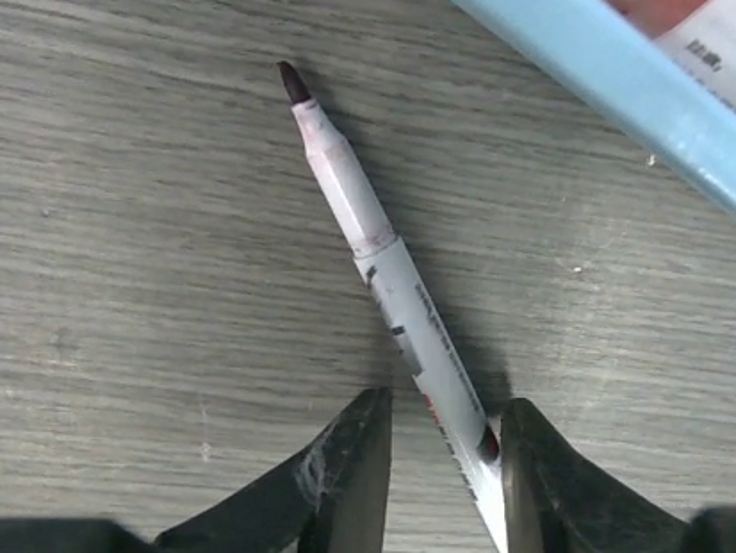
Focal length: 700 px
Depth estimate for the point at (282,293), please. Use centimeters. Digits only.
14.1
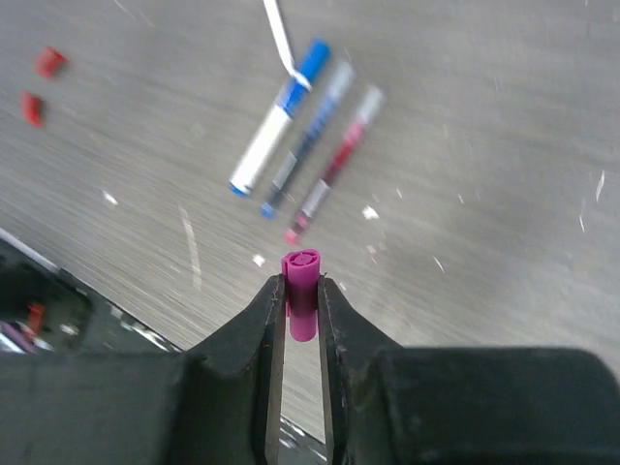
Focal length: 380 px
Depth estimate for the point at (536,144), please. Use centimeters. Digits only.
26.0
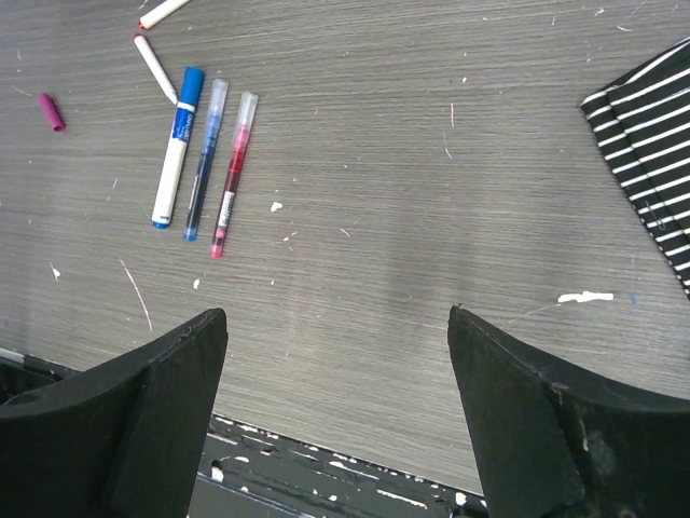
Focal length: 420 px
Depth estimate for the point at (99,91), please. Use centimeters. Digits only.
41.9
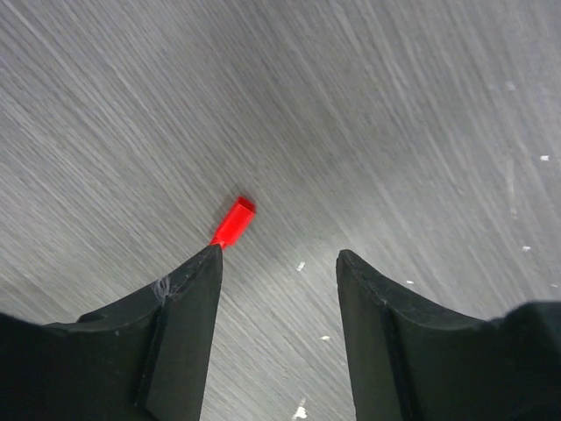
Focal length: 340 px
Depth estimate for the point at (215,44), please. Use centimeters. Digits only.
16.3
